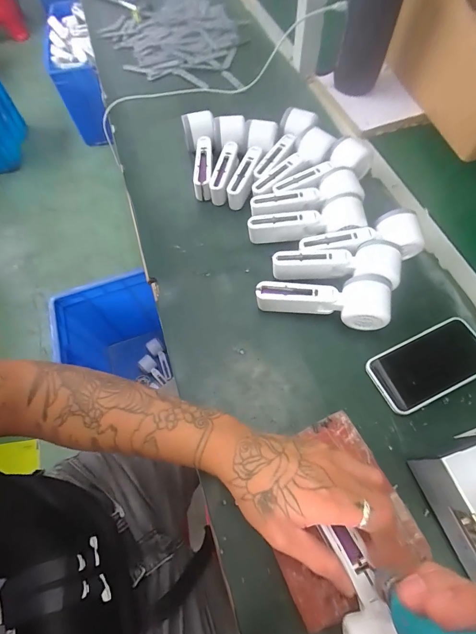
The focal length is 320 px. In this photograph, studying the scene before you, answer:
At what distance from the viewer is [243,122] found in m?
0.546

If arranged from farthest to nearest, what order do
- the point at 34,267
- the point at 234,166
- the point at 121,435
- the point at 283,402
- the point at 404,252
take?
the point at 34,267 → the point at 234,166 → the point at 404,252 → the point at 283,402 → the point at 121,435

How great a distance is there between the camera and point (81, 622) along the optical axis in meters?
0.281

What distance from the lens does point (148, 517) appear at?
0.472m

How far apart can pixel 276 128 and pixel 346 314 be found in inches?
13.72

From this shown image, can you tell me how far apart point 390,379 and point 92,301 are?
87.1 cm

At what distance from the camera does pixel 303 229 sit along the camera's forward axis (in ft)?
1.525

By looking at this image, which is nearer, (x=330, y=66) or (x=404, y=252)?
(x=404, y=252)

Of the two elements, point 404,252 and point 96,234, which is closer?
point 404,252

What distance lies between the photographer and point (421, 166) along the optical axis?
1.995 ft

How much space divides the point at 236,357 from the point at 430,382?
9.33 inches

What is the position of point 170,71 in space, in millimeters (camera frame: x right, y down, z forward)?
(-149, -544, 707)

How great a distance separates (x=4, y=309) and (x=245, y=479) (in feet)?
5.026

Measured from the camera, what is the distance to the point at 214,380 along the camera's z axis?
406mm

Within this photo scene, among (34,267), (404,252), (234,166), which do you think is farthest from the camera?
(34,267)

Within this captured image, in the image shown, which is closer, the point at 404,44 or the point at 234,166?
the point at 234,166

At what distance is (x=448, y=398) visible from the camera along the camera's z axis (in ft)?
1.251

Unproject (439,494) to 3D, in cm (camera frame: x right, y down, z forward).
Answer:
(20.2, 17.8, 32.0)

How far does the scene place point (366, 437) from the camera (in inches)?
14.72

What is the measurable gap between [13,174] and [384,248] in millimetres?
2091

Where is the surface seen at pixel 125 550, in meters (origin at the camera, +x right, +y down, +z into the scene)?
(-0.150, 0.313, 0.428)

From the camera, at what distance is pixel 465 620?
155mm

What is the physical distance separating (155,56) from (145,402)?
0.851 meters
